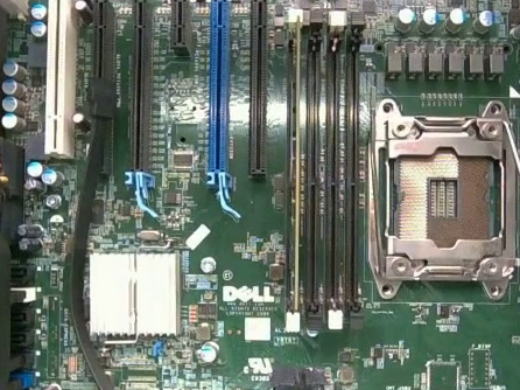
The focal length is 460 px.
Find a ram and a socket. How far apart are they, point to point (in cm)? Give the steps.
Ram: at (297, 155), depth ≈ 23.6 cm
Socket: at (443, 196), depth ≈ 23.6 cm
Difference in the image plane ≈ 7.8 cm
Depth difference = 23.6 - 23.6 = 0.0 cm
Straight-line distance = √(difference in the image plane² + depth difference²) = √(7.8² + 0.0²) = 7.8 cm
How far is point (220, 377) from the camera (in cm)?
23.9
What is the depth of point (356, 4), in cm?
24.1
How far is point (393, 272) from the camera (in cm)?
23.2
